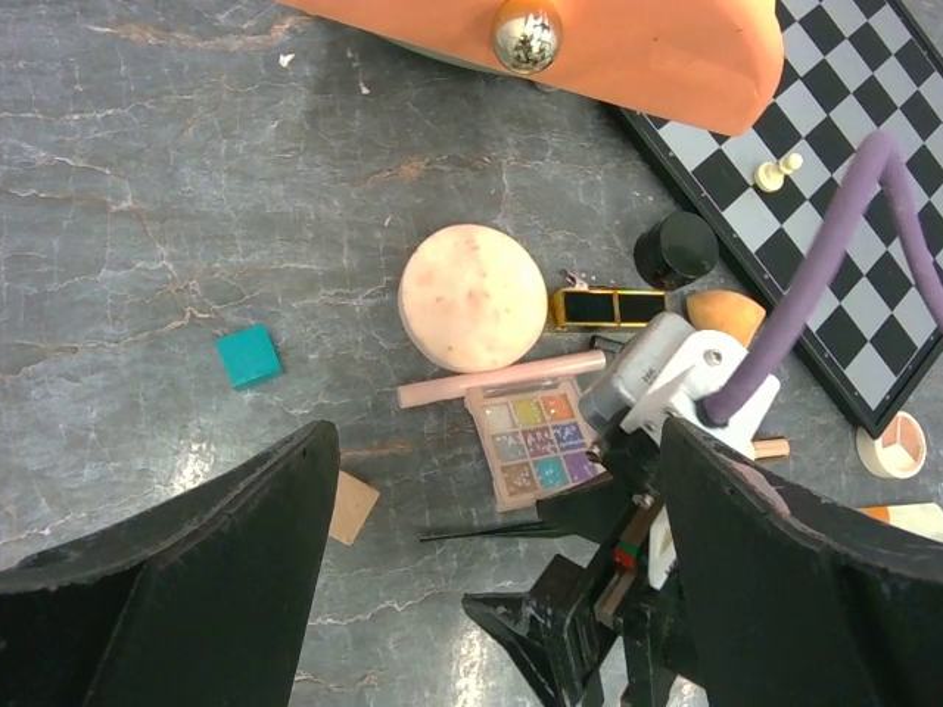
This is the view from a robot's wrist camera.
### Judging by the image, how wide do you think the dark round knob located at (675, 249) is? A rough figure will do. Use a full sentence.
To fit around the dark round knob located at (675, 249), the fingers should spread 5 centimeters.

